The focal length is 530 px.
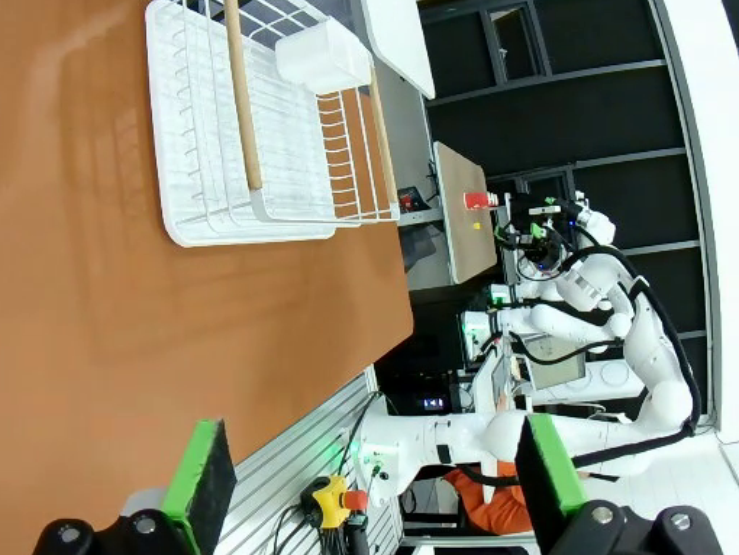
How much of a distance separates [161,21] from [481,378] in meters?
1.953

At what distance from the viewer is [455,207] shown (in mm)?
2223

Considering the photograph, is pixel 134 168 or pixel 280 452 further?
pixel 280 452

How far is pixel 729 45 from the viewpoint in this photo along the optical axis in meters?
3.513

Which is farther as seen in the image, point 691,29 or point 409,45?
point 691,29

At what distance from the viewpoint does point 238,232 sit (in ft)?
2.190

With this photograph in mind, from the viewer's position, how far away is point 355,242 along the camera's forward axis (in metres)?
1.035

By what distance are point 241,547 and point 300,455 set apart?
0.762 ft

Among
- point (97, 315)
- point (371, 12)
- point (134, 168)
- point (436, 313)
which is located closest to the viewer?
point (97, 315)

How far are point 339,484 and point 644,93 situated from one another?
463.3 cm

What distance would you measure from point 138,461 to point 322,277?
1.582 feet

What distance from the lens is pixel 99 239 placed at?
1.520 feet

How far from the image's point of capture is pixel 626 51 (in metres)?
4.198

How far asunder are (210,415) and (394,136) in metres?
3.705

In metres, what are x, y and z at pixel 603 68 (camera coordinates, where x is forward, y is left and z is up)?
(4.265, -2.156, 1.930)

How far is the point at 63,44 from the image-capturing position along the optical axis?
42.7 cm

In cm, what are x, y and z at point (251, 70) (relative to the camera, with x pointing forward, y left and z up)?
(74.7, 18.0, 31.6)

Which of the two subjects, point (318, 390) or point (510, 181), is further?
point (510, 181)

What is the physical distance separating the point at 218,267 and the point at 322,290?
27.2 centimetres

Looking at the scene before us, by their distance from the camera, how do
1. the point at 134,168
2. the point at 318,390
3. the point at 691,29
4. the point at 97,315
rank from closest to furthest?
the point at 97,315
the point at 134,168
the point at 318,390
the point at 691,29

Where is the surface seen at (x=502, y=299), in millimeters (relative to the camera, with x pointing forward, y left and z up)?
(2805, -723, -117)

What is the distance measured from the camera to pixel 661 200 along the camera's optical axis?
4193 millimetres

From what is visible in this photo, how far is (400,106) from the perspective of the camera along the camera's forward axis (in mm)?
4277
